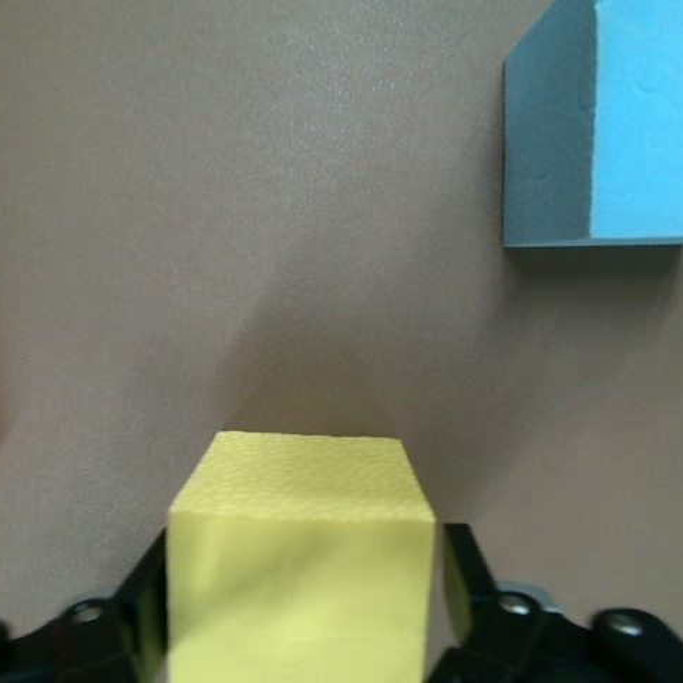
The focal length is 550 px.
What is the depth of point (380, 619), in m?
0.13
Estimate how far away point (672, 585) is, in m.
0.20
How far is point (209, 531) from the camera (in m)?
0.12
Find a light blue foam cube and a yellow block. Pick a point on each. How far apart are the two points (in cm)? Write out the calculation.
Light blue foam cube: at (655, 113), depth ≈ 11.6 cm
Yellow block: at (300, 537), depth ≈ 12.3 cm
Gap in the image plane ≈ 11.9 cm
Depth gap = 12.3 - 11.6 = 0.7 cm
Straight-line distance = √(gap in the image plane² + depth gap²) = √(11.9² + 0.7²) = 11.9 cm
